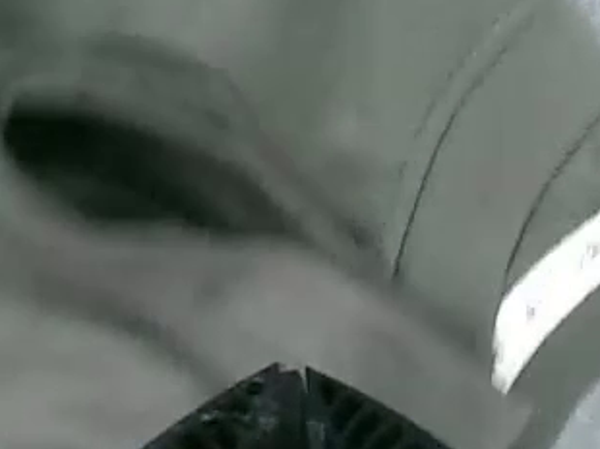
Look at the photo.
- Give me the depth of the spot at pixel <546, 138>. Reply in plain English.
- I'd estimate 15 centimetres.
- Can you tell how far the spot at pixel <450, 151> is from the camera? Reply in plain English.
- Close to 15 centimetres.
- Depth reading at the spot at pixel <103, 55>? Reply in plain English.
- Its depth is about 15 centimetres.
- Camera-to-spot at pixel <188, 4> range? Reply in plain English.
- The camera is 15 centimetres from the spot at pixel <188, 4>.
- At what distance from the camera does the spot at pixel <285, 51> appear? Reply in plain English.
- 15 centimetres from the camera.
